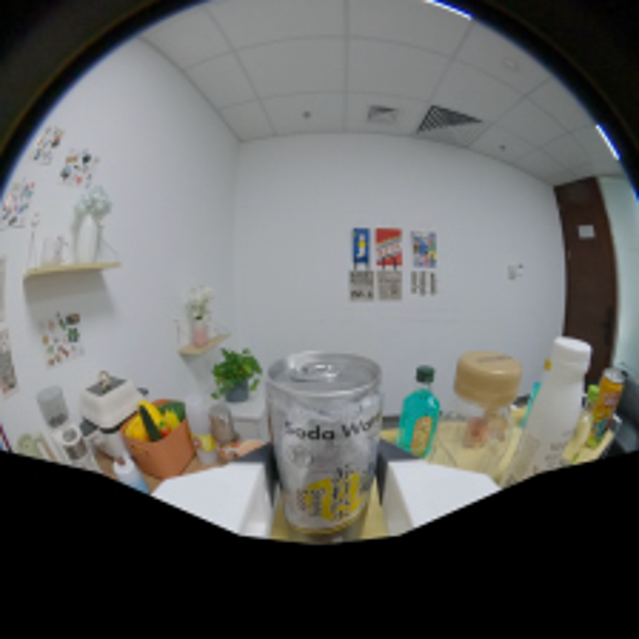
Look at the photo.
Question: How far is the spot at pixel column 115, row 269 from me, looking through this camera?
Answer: 27.2 inches from the camera.

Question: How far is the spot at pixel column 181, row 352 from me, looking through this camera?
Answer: 45.6 inches from the camera.

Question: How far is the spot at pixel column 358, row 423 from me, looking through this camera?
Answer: 3.6 inches from the camera.

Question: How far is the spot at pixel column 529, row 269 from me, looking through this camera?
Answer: 68.3 inches from the camera.

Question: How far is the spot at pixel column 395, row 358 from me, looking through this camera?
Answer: 76.8 inches from the camera.

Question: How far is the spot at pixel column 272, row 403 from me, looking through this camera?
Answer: 3.9 inches from the camera.

